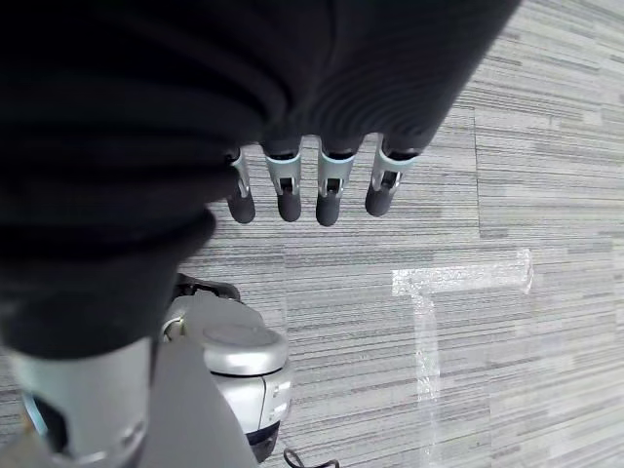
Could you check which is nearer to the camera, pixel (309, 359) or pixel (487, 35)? Pixel (487, 35)
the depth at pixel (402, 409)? Approximately 59.5 cm
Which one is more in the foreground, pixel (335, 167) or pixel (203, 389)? Pixel (335, 167)
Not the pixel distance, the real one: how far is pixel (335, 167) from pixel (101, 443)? Approximately 14.2 cm
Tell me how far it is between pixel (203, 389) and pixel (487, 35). Approximately 20.6 cm
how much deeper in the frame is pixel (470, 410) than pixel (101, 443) Approximately 54.7 cm
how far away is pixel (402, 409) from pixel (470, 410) Approximately 16.1 cm
